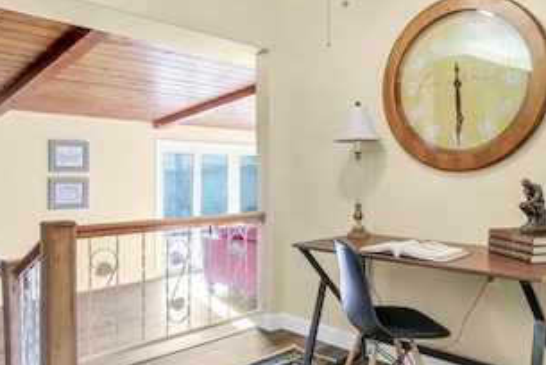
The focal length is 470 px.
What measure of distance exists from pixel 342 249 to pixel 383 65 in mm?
1360

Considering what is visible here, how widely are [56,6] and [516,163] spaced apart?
2.62m

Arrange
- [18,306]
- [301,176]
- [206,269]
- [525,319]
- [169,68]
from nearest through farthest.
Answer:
[525,319], [18,306], [301,176], [169,68], [206,269]

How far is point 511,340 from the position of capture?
2.38 metres

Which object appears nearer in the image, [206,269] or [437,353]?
[437,353]

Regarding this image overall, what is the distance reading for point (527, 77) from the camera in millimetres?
2249

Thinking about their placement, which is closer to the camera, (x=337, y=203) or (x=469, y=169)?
(x=469, y=169)

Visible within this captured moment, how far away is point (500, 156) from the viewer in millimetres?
2354

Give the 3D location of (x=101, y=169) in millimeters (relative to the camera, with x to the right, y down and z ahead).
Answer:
(-2234, -192, 6322)

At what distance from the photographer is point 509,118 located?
233cm

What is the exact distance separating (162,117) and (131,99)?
1.01m

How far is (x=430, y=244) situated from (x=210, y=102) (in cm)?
406

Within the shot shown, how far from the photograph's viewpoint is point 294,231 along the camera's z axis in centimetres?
353

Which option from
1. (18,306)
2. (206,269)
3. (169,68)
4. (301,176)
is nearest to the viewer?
(18,306)

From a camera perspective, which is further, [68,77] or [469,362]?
[68,77]

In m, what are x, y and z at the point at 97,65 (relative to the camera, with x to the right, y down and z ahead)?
(-1.59, -1.08, 4.36)

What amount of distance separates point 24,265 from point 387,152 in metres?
2.23

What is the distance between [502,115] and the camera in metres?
2.36

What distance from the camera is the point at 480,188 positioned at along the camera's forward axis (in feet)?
8.10

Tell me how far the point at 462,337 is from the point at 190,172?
542cm

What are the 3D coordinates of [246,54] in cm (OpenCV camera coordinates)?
(-20, -100, 362)

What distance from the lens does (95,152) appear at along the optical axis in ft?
20.6

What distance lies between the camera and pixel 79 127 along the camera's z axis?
20.0 ft
